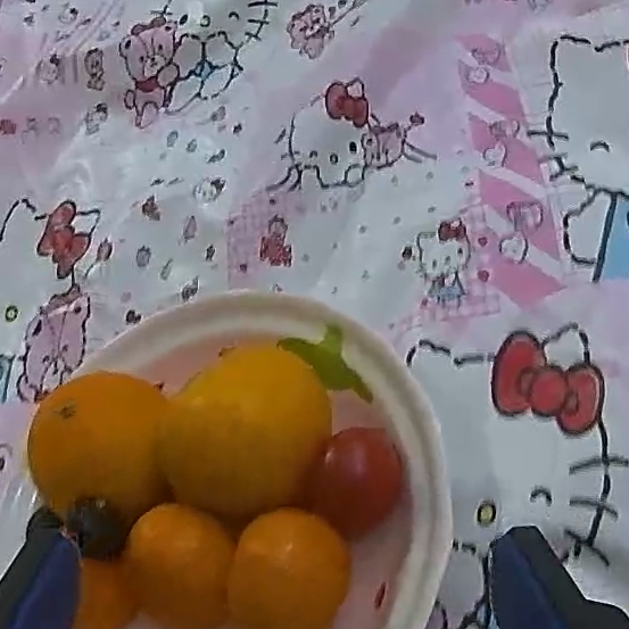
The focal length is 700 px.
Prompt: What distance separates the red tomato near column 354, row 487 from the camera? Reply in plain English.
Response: From the lens, the red tomato near column 354, row 487 is about 215 millimetres away.

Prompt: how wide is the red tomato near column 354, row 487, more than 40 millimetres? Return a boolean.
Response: False

